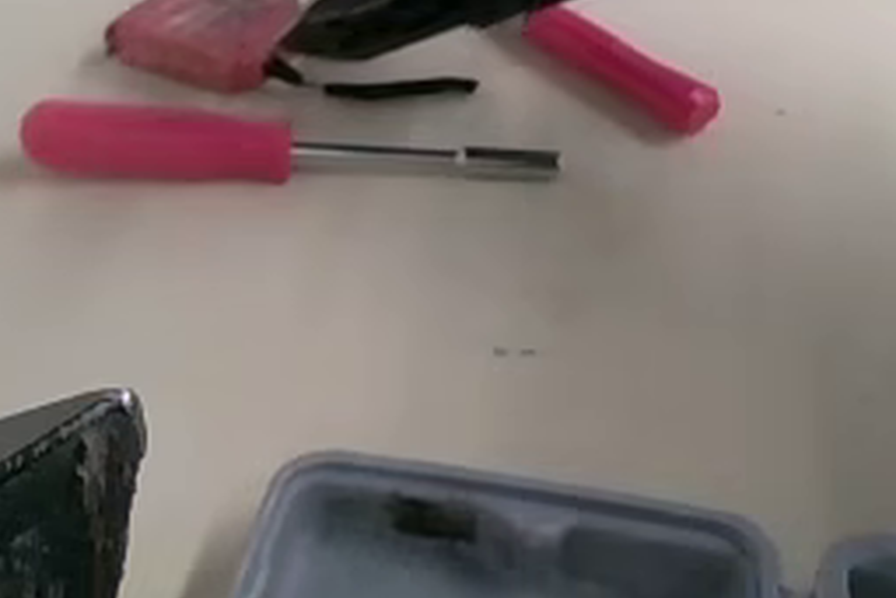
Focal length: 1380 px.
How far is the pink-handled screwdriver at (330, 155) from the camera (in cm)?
43.9
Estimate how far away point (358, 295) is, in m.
0.396
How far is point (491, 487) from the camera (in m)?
0.315
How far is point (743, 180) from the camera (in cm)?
44.4
